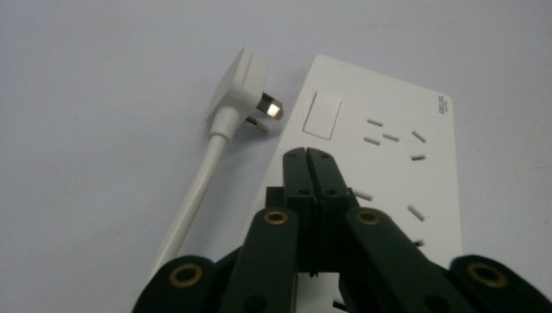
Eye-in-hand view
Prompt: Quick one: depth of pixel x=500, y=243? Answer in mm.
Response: 142

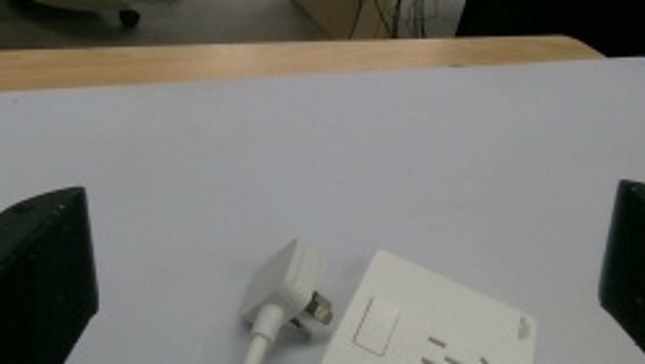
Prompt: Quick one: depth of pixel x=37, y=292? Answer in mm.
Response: 76

